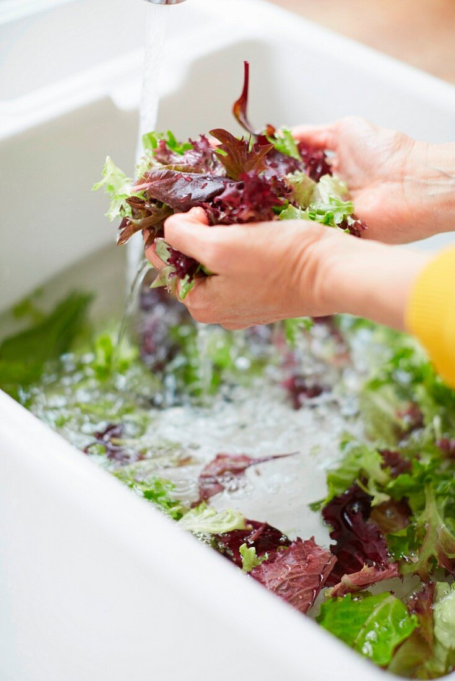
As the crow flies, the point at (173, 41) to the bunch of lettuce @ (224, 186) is 0.39 m.
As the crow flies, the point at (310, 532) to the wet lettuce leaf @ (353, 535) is 0.05 m.
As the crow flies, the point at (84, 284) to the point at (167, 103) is 0.22 m.
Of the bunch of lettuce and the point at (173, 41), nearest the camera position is the bunch of lettuce.
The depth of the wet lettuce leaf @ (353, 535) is 0.91 m.
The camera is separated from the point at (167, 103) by 1.15 m.
